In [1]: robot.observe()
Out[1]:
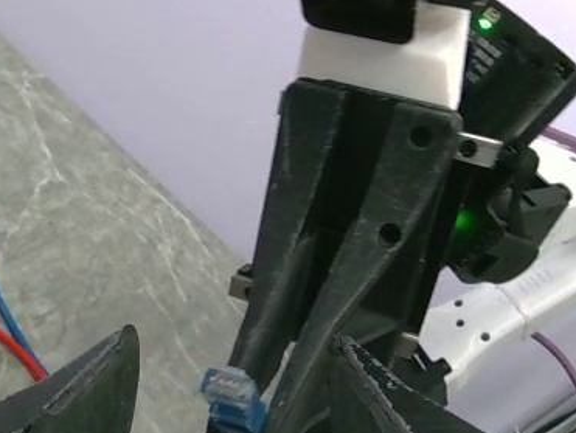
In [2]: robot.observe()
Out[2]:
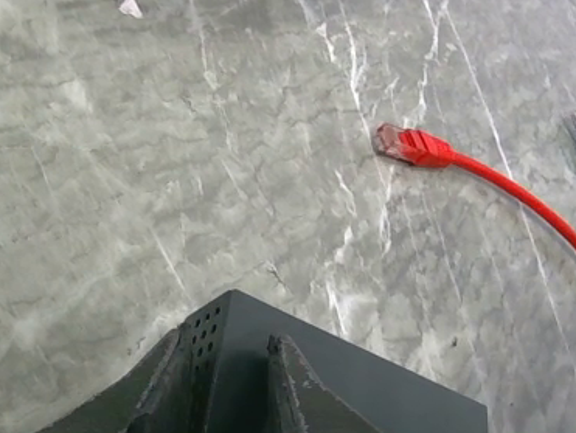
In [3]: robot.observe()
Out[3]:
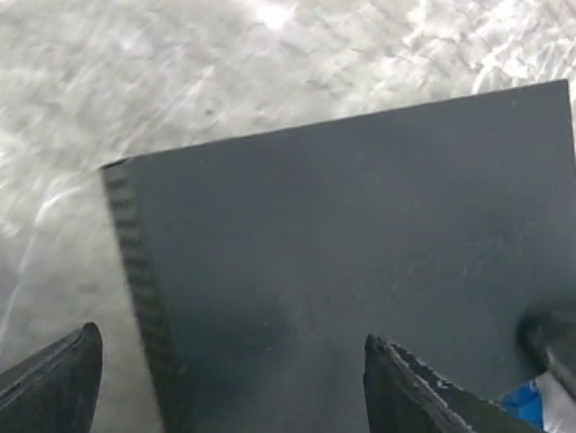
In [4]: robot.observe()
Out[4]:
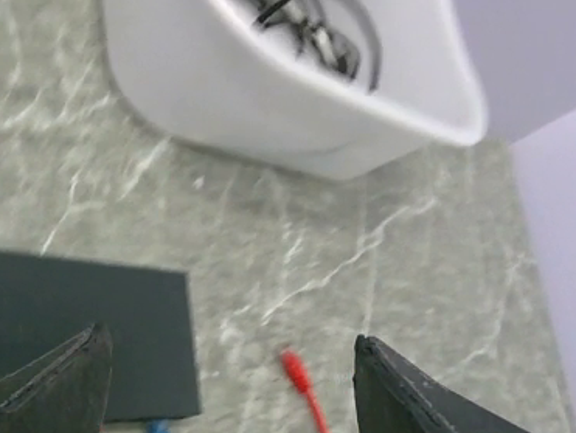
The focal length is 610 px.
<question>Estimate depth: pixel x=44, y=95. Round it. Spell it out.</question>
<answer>forty-three centimetres</answer>
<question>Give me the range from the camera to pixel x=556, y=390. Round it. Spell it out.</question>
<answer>eighty centimetres</answer>
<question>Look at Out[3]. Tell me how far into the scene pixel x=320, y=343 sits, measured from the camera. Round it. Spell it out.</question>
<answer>sixteen centimetres</answer>
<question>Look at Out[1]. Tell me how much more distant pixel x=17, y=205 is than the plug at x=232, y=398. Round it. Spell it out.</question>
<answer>thirty-nine centimetres</answer>
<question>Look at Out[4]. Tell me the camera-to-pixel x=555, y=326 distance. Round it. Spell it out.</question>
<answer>eighty-seven centimetres</answer>
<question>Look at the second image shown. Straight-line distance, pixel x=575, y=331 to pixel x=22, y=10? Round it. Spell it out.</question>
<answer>twenty-eight centimetres</answer>
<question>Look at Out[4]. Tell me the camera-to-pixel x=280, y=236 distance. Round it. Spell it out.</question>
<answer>fifty-four centimetres</answer>
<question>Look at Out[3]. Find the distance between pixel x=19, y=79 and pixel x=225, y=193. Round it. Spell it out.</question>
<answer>six centimetres</answer>
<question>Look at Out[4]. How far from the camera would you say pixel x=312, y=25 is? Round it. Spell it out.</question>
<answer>sixty-six centimetres</answer>
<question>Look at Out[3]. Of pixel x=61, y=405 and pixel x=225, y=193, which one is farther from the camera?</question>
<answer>pixel x=225, y=193</answer>
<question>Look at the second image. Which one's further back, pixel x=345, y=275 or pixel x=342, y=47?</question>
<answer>pixel x=342, y=47</answer>
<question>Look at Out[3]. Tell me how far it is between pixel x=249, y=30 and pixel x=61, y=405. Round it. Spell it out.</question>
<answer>twelve centimetres</answer>
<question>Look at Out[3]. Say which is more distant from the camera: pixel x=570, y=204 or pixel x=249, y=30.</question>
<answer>pixel x=570, y=204</answer>
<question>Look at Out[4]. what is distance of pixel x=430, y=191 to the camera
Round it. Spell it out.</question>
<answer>seventy-seven centimetres</answer>
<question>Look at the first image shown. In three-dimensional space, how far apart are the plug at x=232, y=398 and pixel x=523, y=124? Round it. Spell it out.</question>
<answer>twenty centimetres</answer>
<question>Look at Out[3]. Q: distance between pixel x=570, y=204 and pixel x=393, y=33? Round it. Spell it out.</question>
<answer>nine centimetres</answer>
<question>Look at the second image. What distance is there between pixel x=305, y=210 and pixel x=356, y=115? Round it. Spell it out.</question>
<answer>seven centimetres</answer>
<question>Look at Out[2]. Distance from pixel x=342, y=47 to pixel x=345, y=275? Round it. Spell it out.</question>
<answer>twelve centimetres</answer>
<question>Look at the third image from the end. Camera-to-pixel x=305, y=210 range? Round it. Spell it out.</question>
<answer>twenty-two centimetres</answer>
